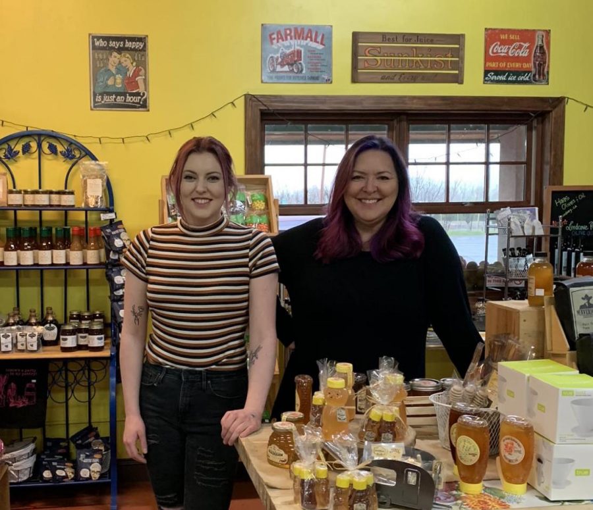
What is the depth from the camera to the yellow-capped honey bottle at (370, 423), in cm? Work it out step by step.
Edge pixels: (374, 405), (367, 441)
Actual size across the view ≈ 8.0 cm
Size in pixels = sqrt((374 - 367)^2 + (441 - 405)^2) = 37 px
Focal length ≈ 620 px
Distance from the camera = focal length * actual size / size in pixels = 620 * 8.0 / 37 = 134.1 cm
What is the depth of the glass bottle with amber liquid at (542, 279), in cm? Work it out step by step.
Edge pixels: (540, 252), (540, 306)
Actual size across the view ≈ 14.6 cm
Size in pixels = 306 - 252 = 54 px
Distance from the camera = focal length * actual size / size in pixels = 620 * 14.6 / 54 = 167.6 cm
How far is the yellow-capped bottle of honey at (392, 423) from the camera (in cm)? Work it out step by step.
Edge pixels: (392, 407), (392, 442)
Actual size across the view ≈ 7.6 cm
Size in pixels = 442 - 407 = 35 px
Distance from the camera = focal length * actual size / size in pixels = 620 * 7.6 / 35 = 134.6 cm
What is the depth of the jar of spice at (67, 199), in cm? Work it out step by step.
Edge pixels: (67, 189), (67, 206)
Actual size across the view ≈ 8.6 cm
Size in pixels = 206 - 189 = 17 px
Distance from the camera = focal length * actual size / size in pixels = 620 * 8.6 / 17 = 313.6 cm
